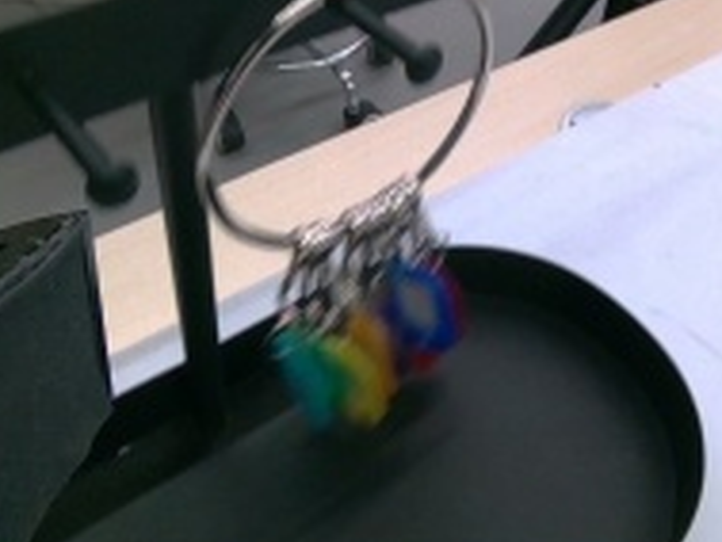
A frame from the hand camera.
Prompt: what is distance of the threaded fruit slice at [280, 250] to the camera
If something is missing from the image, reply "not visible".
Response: not visible

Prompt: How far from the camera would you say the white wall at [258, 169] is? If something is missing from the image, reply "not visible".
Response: not visible

